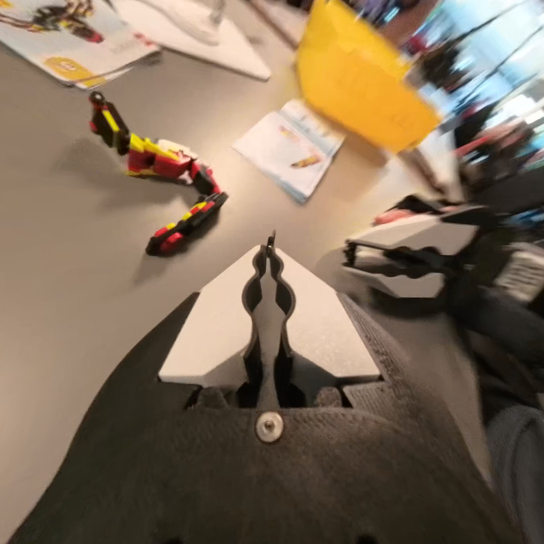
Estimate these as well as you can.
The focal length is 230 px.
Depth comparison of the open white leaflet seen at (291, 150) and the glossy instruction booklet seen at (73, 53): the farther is the open white leaflet.
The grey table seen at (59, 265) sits 12.3 cm from the camera.
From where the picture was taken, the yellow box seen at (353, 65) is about 37.8 cm away.
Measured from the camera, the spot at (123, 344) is 12.0 cm away.
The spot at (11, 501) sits 8.1 cm from the camera.
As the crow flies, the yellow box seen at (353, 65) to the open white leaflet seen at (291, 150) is 23.2 cm.
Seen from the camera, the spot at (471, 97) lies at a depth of 397.8 cm.
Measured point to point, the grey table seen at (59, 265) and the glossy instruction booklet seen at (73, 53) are 20.6 cm apart.
